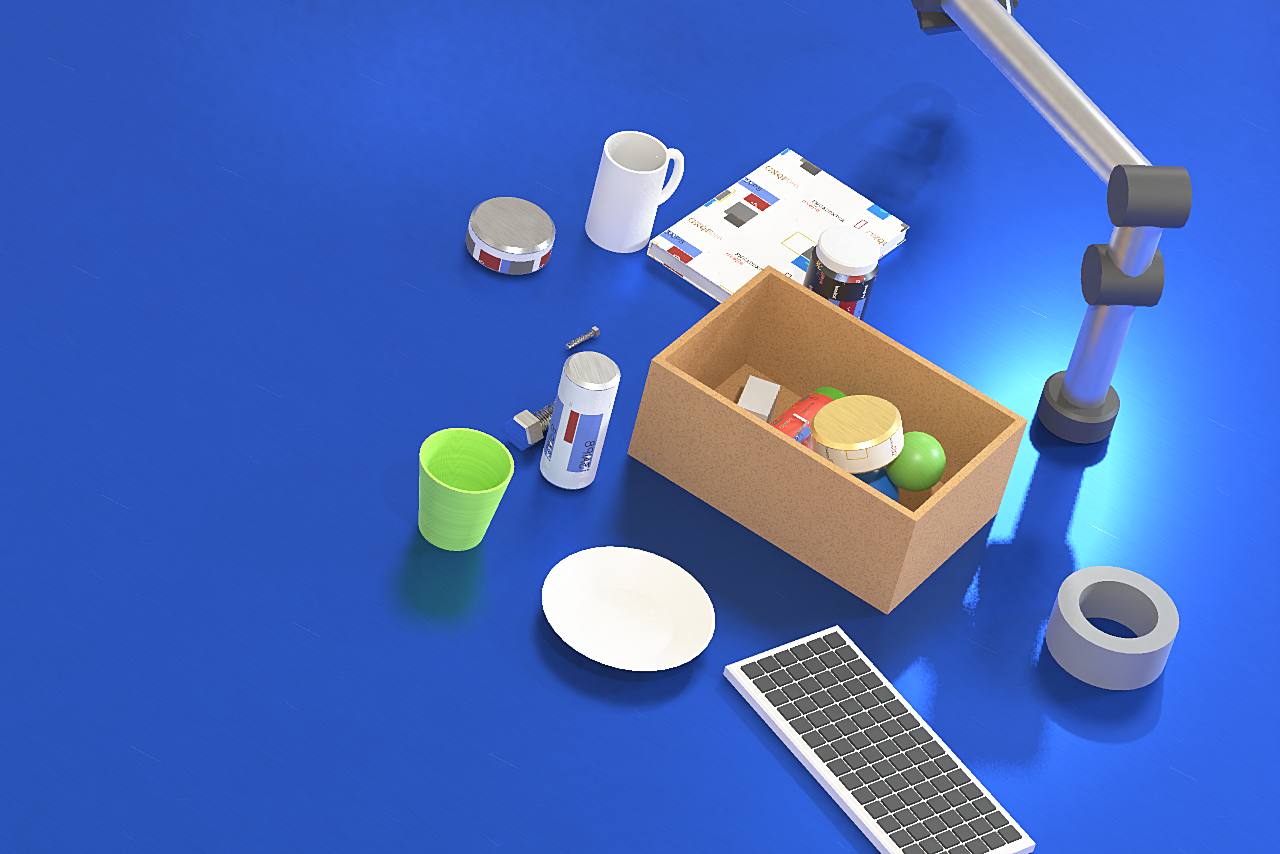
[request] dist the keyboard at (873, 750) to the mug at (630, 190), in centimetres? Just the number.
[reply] 71
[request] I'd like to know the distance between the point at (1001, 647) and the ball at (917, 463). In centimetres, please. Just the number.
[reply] 19
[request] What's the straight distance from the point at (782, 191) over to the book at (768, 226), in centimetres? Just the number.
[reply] 6
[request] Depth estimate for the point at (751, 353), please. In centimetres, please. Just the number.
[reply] 501
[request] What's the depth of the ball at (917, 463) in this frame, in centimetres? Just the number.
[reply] 481
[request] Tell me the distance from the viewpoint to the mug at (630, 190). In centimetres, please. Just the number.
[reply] 506
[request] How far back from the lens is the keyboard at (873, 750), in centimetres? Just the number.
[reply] 464
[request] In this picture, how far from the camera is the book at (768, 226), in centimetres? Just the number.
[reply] 516
